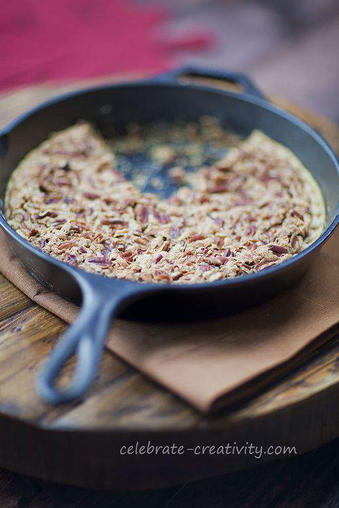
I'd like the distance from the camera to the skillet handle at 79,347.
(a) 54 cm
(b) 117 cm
a
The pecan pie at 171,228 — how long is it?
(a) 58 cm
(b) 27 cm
b
